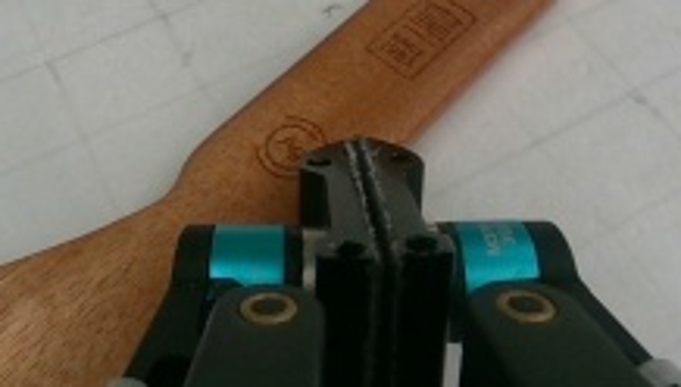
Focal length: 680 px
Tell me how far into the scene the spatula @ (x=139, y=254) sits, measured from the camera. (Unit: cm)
Looks like 9.0cm.
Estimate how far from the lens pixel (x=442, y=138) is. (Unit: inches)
4.6in, roughly.
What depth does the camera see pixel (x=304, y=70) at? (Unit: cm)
Depth: 10.6cm.
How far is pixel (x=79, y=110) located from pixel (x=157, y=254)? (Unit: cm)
roughly 4.3cm
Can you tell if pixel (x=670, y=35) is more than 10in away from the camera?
No
